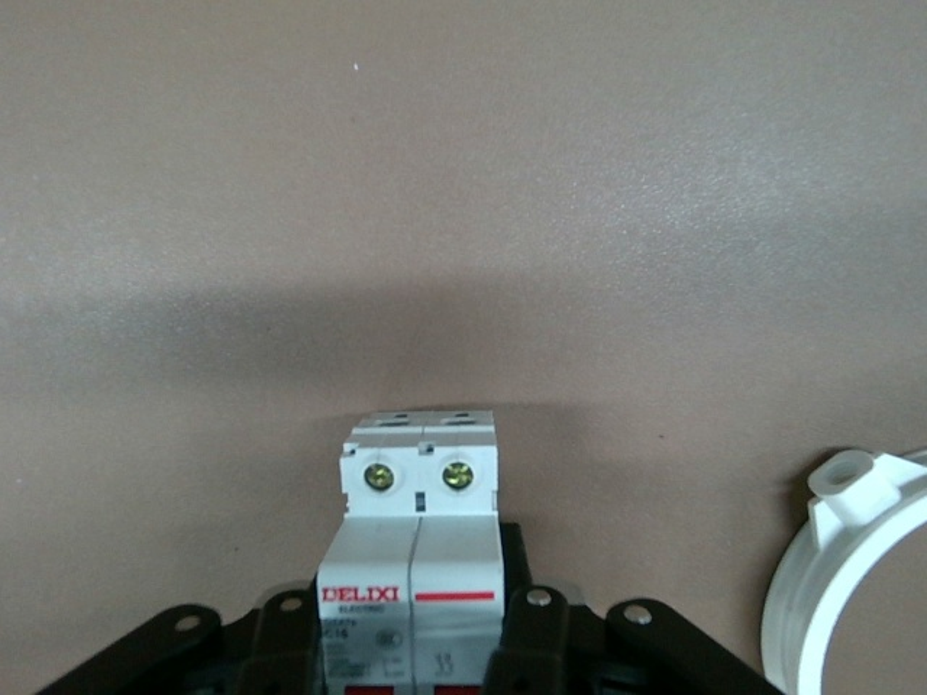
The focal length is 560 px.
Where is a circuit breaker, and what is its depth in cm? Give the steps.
Position in the image: (410, 571)
Opposite edges: (326, 553), (500, 553)
Span in pixels = 500 - 326 = 174 px
Actual span ≈ 3.5 cm
Depth = focal length × actual span / span in pixels = 560 × 3.5 / 174 = 11.3 cm
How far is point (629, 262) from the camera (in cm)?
15.7
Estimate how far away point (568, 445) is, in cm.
16.5
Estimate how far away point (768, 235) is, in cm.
15.5
